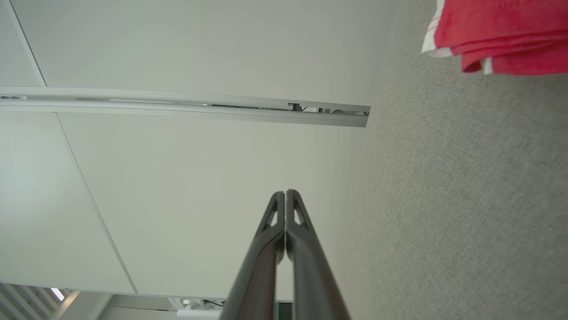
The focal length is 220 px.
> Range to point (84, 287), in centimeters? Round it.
Point (84, 287) sits about 102 cm away.
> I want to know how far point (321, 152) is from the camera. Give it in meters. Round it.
It's roughly 0.73 m from the lens.
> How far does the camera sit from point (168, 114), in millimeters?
Depth: 681 mm.
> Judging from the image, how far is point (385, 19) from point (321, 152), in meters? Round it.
Roughly 0.40 m.
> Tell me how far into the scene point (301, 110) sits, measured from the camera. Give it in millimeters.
Roughly 679 mm.
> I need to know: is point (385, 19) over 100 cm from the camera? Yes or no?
no
